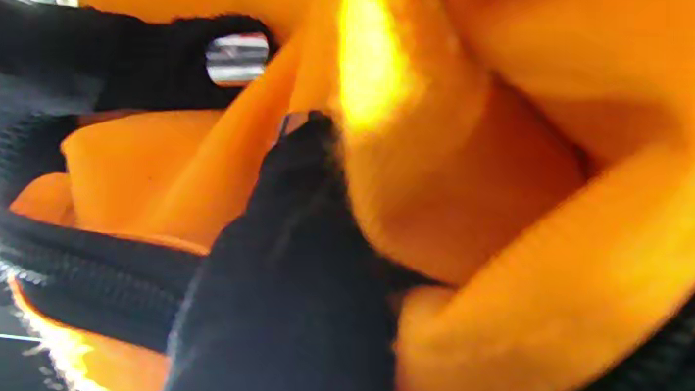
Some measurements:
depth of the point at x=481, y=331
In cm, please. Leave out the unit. 6.7
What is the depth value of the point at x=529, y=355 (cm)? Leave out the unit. 6.6
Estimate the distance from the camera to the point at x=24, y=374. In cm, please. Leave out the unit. 329.0
